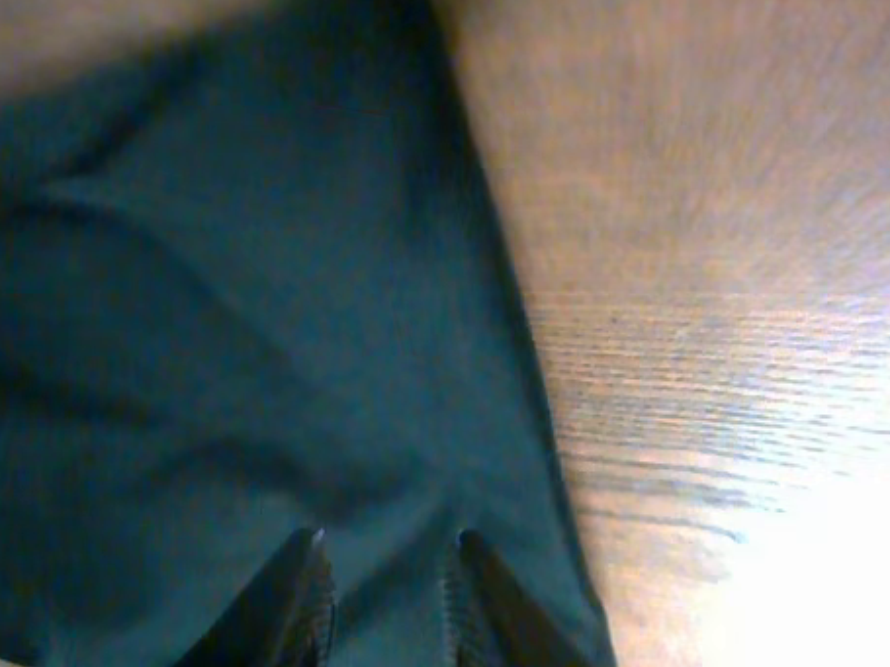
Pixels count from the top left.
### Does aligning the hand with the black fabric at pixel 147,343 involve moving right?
nope

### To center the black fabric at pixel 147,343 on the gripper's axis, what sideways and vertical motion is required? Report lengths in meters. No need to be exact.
0.10 m to the left, then 0.04 m down

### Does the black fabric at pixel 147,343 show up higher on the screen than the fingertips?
yep

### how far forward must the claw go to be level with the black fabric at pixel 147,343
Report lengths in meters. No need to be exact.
0.16 m

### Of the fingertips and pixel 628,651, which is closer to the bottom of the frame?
pixel 628,651

